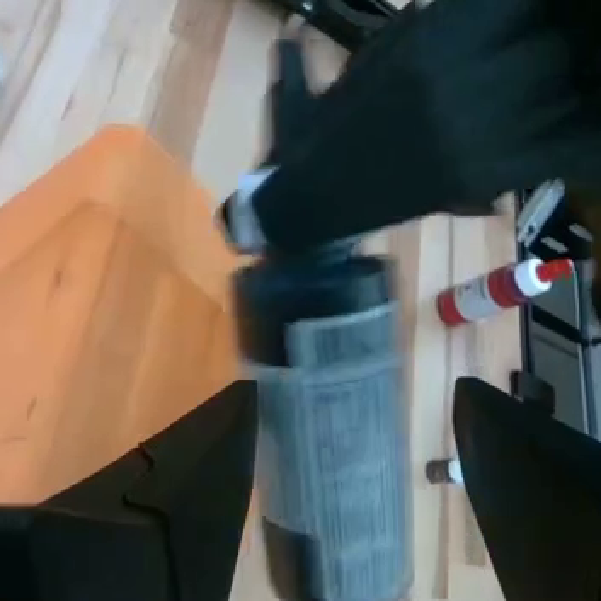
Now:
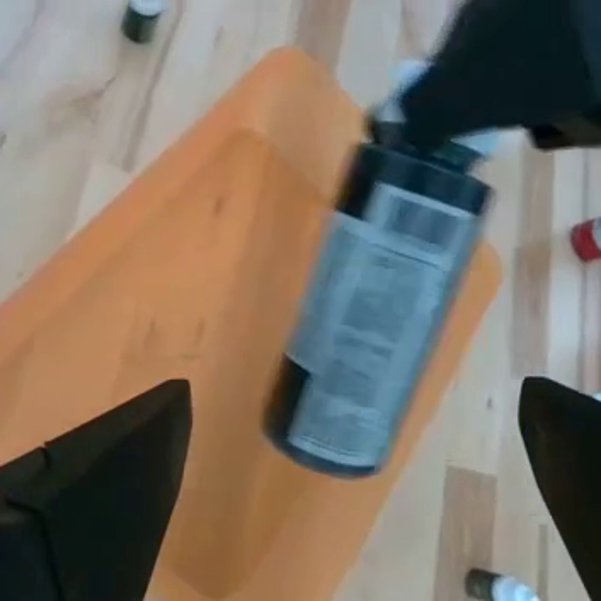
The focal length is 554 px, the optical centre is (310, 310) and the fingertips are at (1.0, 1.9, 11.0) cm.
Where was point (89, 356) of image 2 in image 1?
out of view
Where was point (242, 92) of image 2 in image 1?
[76, 166]
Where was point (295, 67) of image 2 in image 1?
[135, 146]
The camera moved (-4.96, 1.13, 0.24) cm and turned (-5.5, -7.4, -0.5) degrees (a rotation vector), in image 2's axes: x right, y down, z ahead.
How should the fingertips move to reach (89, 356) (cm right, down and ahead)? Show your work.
Same point in image 1: out of view, so can't triangulate
Estimated depth ~ 28.2 cm
Right of the camera = (x - centre x) * depth / focal length = (89 - 310) * 28.2 / 554 = -11.2 cm
Down from the camera = (y - centre y) * depth / focal length = (356 - 310) * 28.2 / 554 = 2.3 cm
Offset = (right, down, depth) - fingertips = (-11.2, 2.3, 28.2) - (1.0, 1.9, 11.0) = (-12.2, 0.4, 17.2) cm
Is that point where the fingertips would close? no
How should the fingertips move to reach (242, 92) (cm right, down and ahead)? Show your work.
Same point in image 1: (76, 166)
Lens distortion: small
With the camera's turn undone = (76, 166) rotated by (5.5, 7.4, 0.5) degrees = (152, 114)
Shift in x = 152 - 242 = -90 px
Pixels from centre = 152 - 310 = -158 px
Depth = (focal length * move right - pixels from centre * move ahead) / shift = (554 * (-4.96) - (-158) * 0.24) / (-90) = (-2747.84 - (-37.92)) / (-90) = -2709.92 / (-90) = 30.1 cm
Right of the camera = (x - centre x) * depth / focal length = (242 - 310) * 30.1 / 554 = -3.7 cm
Down from the camera = (y - centre y) * depth / focal length = (92 - 310) * 30.1 / 554 = -11.8 cm
Offset = (right, down, depth) - fingertips = (-3.7, -11.8, 30.1) - (1.0, 1.9, 11.0) = (-4.7, -13.7, 19.1) cm
Is that point where the fingertips would close? no
